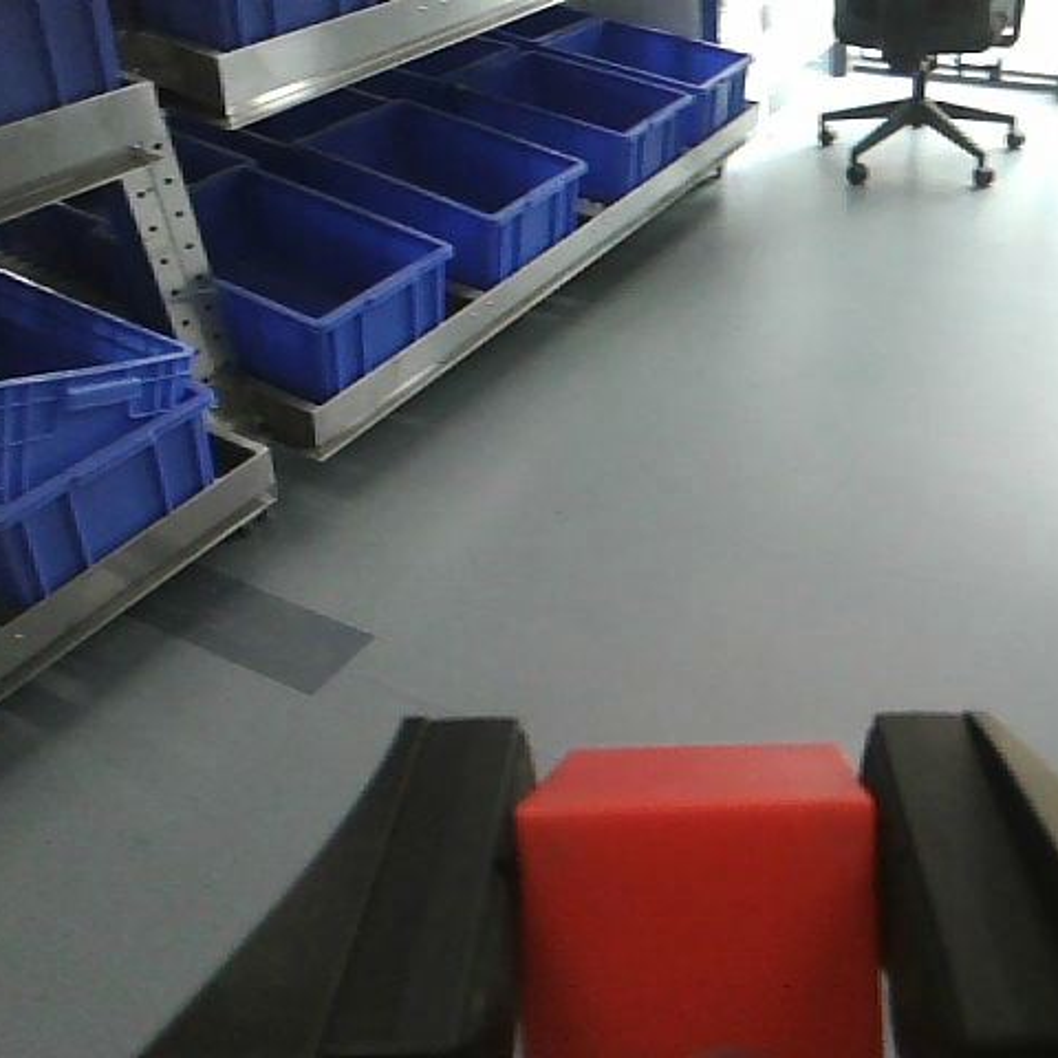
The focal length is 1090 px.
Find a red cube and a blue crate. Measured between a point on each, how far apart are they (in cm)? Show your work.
Red cube: pixel (699, 904), depth ~ 9.9 cm
Blue crate: pixel (327, 285), depth ~ 203.6 cm
Gap across the image ~ 80.0 cm
Depth gap = 203.6 - 9.9 = 193.7 cm
Distance = sqrt(gap across the image**2 + depth gap**2) = sqrt(80.0**2 + 193.7**2) = 209.6 cm
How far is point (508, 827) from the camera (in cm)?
10.0
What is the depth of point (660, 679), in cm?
155.3
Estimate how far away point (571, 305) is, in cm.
257.3
